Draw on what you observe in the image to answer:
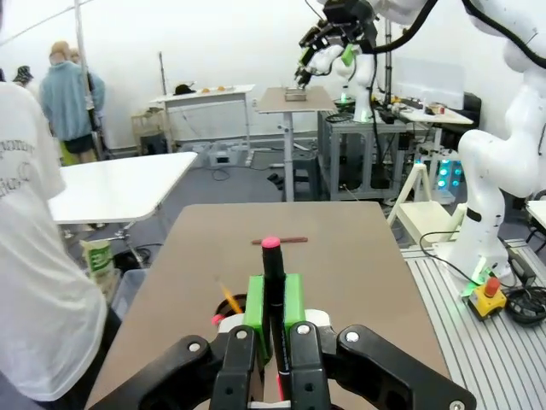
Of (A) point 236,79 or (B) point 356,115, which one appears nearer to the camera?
(B) point 356,115

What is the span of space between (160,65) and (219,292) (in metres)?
4.10

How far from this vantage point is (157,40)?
360.2 cm

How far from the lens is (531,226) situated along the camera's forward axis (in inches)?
84.57

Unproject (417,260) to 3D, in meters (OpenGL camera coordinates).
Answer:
(0.441, -0.152, -0.874)

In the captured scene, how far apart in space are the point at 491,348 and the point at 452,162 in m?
2.40

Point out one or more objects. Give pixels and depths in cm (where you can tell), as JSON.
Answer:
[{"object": "reddish-brown pen", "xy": [294, 240], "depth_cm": 77.0}, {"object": "table", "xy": [358, 257], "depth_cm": 70.1}, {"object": "orange pencil", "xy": [231, 299]}, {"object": "black pen", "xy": [271, 269], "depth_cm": 14.3}]

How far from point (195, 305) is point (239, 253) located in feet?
0.61

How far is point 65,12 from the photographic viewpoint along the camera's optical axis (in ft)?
10.43

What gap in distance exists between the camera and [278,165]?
11.970 ft

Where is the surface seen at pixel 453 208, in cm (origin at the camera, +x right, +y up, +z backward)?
(165.6, 1.4, -253.2)

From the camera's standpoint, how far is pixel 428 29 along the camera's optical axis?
3.26 metres

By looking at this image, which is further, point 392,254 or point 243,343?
point 392,254

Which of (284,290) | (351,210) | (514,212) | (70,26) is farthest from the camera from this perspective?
(70,26)

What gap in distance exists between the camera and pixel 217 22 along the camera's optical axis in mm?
3503

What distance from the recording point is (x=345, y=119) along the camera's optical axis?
2.38 m

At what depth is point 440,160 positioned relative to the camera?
2470 millimetres

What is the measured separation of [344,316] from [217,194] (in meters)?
2.70
